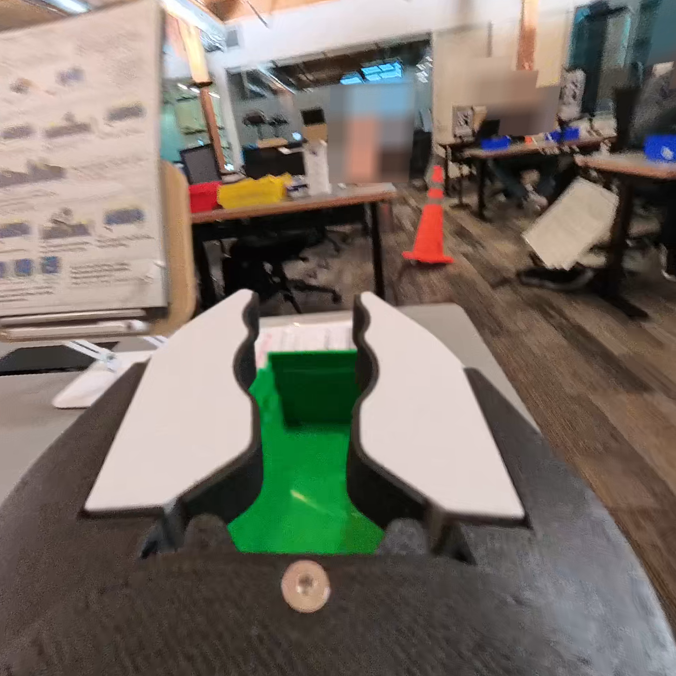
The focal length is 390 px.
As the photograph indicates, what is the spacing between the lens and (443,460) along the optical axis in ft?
0.25

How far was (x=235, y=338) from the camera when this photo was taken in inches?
4.00

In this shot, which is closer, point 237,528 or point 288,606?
point 288,606

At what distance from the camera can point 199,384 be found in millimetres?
86

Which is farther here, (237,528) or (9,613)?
(237,528)

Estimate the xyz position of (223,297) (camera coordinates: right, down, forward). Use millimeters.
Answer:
(-804, -286, 2587)

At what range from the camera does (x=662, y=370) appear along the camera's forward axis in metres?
1.71

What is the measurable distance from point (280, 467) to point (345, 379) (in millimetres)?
124

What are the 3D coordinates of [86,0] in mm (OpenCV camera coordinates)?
(-2722, -3622, 3749)

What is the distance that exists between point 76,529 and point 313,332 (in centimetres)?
67.2

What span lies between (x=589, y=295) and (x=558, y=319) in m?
0.40

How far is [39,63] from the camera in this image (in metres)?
0.51

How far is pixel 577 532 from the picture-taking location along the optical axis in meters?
0.07

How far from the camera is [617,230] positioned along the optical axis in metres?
2.12

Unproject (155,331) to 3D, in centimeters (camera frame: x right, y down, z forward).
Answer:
(-24.7, -1.0, 49.8)

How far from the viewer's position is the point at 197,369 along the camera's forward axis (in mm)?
90

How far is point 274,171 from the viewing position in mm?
2435

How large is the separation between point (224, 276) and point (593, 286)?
2.31m

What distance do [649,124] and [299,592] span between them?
2989 mm

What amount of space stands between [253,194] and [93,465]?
75.84 inches
